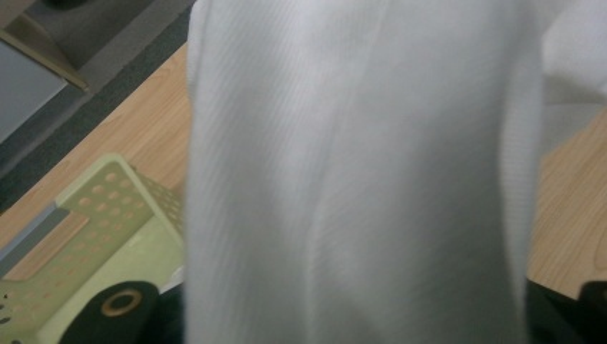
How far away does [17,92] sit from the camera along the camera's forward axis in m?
1.174

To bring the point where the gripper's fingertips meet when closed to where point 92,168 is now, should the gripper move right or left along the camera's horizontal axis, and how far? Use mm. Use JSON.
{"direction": "left", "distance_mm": 186}

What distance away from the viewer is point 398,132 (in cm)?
6.7

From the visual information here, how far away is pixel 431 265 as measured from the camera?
0.204 ft

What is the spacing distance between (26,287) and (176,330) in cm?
31.4

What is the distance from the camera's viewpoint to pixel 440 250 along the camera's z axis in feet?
0.205

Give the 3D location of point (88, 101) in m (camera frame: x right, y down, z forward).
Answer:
(-0.914, -0.300, 1.304)

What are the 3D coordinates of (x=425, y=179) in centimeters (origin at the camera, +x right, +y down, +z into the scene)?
(2.5, 0.2, 6.5)

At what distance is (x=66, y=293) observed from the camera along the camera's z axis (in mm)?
306

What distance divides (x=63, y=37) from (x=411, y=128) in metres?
1.958

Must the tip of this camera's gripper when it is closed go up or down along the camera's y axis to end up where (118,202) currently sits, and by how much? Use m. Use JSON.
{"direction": "down", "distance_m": 0.021}

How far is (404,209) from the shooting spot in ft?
0.210

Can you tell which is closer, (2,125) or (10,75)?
(10,75)

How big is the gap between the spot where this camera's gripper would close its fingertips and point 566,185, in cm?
23.3

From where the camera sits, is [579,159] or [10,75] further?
[10,75]

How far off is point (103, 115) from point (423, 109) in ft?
4.818

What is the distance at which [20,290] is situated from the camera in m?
0.273

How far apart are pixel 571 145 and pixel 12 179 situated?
173.3 cm

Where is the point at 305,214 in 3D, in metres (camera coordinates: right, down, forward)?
(0.000, 0.009, 0.066)

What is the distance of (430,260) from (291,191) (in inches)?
1.24

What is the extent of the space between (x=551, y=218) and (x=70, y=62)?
181.2cm

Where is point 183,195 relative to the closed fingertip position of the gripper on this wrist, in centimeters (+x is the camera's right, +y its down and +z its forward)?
(-13.5, 1.7, 21.0)

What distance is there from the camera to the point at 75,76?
128.8cm

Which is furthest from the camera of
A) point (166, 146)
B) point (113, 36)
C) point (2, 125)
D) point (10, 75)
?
point (113, 36)

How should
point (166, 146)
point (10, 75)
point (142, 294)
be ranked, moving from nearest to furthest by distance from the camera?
point (142, 294) < point (166, 146) < point (10, 75)

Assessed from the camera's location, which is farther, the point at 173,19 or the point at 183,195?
the point at 173,19

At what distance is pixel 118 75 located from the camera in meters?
1.312
